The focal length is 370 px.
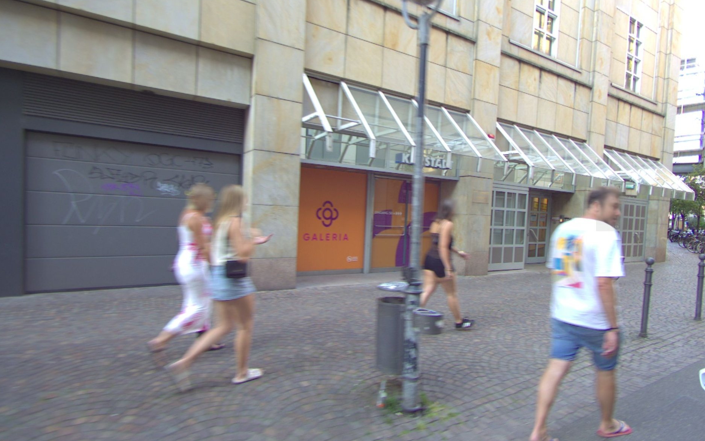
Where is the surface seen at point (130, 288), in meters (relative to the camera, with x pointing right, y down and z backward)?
(-3.59, 1.05, -6.05)

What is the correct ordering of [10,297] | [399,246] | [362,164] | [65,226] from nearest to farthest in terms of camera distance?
1. [10,297]
2. [65,226]
3. [362,164]
4. [399,246]

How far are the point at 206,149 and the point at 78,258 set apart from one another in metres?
2.58

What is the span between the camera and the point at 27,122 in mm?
5395

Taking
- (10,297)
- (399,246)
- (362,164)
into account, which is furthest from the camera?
(399,246)

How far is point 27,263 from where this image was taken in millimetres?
5521

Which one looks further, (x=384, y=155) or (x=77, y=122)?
(x=384, y=155)

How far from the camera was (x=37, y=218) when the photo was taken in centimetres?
555

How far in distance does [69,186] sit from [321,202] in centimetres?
439

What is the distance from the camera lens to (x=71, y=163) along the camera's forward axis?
5.72 meters

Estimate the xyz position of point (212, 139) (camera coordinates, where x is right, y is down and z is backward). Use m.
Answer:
(-2.46, -1.38, -6.61)

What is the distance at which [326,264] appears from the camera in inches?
327

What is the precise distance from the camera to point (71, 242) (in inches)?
228

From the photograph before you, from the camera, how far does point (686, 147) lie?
81.8ft

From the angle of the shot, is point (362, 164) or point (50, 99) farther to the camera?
point (362, 164)

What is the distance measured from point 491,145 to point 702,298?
5261 mm

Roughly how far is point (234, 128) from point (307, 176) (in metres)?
1.83

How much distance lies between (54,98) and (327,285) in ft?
17.7

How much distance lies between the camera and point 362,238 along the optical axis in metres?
8.78

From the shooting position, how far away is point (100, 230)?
5.97m

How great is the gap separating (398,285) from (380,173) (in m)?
2.65

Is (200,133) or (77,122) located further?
(200,133)

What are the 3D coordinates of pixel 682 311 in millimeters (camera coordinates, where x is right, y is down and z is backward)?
(5796, 1529, -6402)
